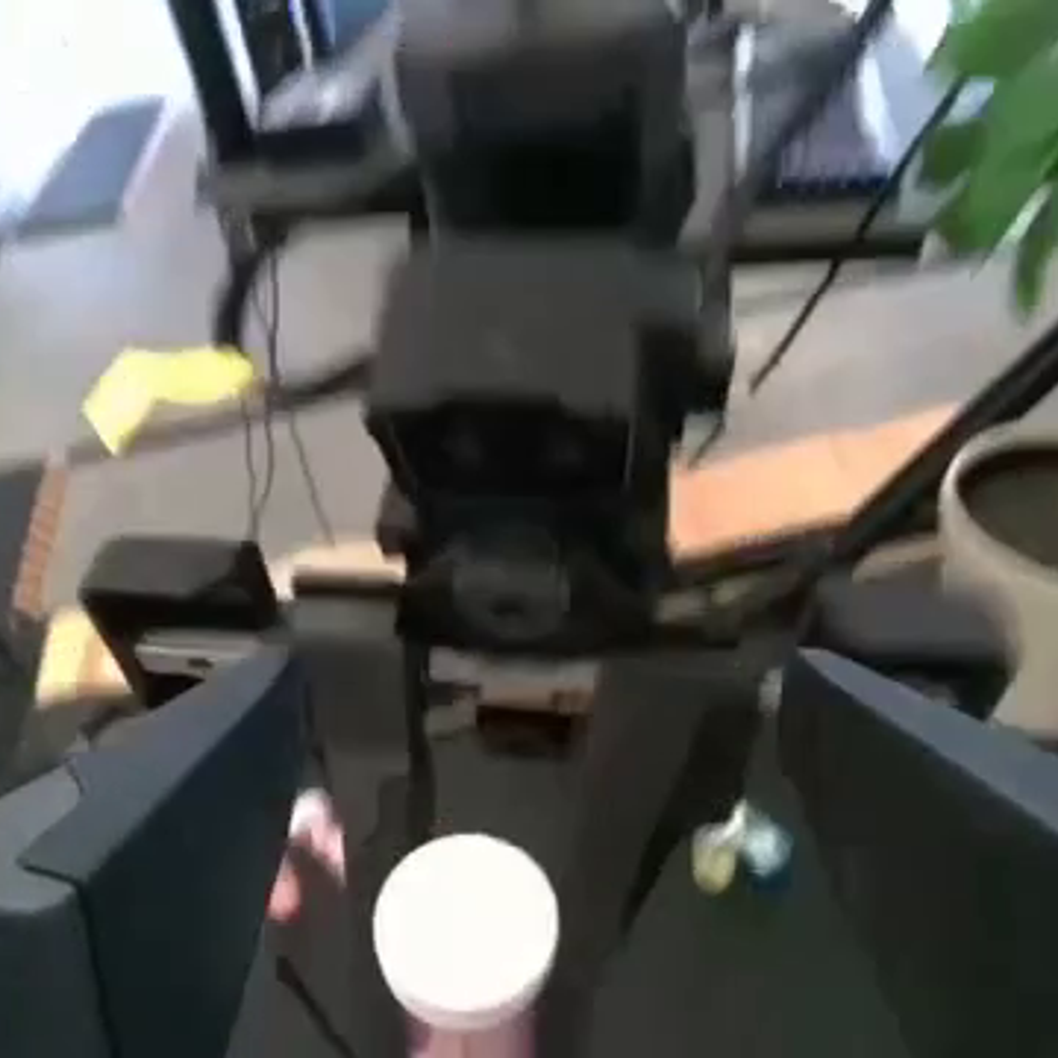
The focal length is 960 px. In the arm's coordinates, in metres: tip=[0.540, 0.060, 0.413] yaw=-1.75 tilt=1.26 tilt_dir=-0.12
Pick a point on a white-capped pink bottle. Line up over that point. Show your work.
White-capped pink bottle: at (468, 947)
Going straight down, the gripper lands at: (600, 972)
Gap right in the image ≈ -0.017 m
Gap up in the image ≈ -0.007 m (measured in the arm's xy plane; from this camera angle, the point appears above the landing spot)
Image right, in the arm's axes = (cos(yaw), sin(yaw)) = (cos(-1.75), sin(-1.75)) = (-0.178, -0.984)
Image up, in the arm's axes = (-sin(yaw), cos(yaw)) = (0.984, -0.178)
Move = gap right · image right + gap up · image up = -0.017 · (-0.178, -0.984) + (-0.007) · (0.984, -0.178) = (-0.004, 0.018) m
New position = tip + move = (0.540, 0.060) + (-0.004, 0.018) = (0.536, 0.078) m
Length of the move = √((-0.004)² + 0.018²) = 0.018 m
Lined up before moving (within 0.02 m)? 0.018 < 0.02, so yes
